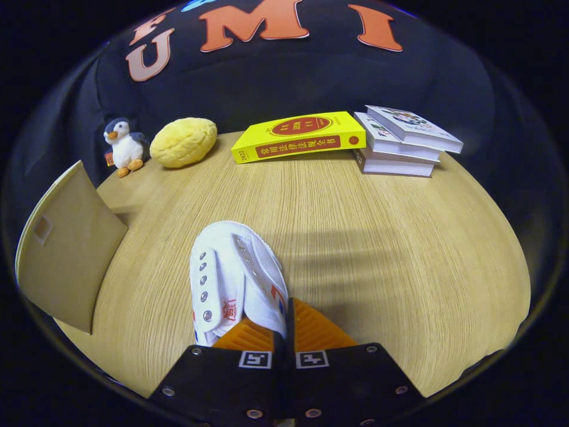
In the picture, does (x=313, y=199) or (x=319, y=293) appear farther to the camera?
(x=313, y=199)

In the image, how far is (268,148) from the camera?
35.6 cm

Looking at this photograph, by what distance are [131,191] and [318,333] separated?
526 mm

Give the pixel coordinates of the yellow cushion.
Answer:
[184,142]

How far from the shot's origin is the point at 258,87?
494 millimetres

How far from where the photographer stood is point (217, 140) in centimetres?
50.5

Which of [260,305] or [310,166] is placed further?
[310,166]

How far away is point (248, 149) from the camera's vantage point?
0.358 metres

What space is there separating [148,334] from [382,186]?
0.416m

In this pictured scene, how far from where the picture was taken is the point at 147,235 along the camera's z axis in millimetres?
266

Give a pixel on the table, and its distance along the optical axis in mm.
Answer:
[372,249], 209 mm

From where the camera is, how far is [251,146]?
0.355 m

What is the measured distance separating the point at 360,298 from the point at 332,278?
39mm

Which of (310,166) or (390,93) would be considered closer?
(310,166)

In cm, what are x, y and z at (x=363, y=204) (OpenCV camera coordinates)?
(11.2, -1.5, 26.3)

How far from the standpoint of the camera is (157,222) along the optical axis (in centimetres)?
28.7

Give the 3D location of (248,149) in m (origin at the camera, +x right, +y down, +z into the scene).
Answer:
(-0.071, -0.144, 0.359)

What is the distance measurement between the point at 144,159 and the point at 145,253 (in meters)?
0.462

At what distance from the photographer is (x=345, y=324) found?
152 mm
